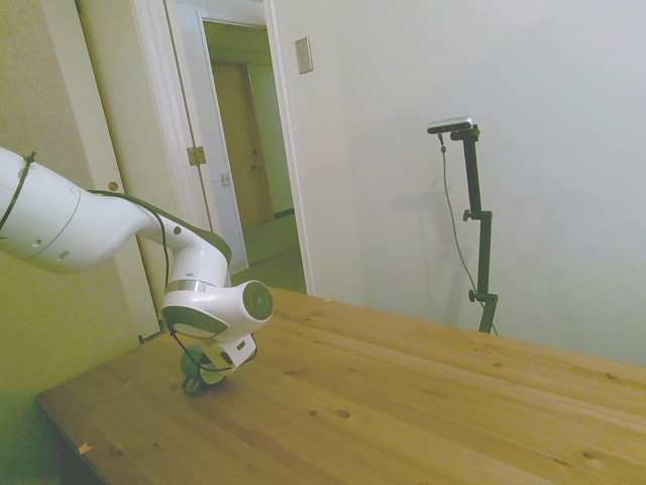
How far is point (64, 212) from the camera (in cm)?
45.5
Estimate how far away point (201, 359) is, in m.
0.87
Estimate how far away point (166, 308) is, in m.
0.64
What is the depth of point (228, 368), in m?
0.81
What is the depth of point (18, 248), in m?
0.44
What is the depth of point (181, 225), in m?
0.66
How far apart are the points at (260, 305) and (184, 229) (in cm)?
17.9
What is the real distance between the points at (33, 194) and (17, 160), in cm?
4.1
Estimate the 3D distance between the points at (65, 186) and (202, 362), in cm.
52.7
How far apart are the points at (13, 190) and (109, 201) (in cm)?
11.9
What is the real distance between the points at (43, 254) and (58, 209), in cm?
5.6
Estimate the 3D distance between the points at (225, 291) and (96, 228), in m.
0.23
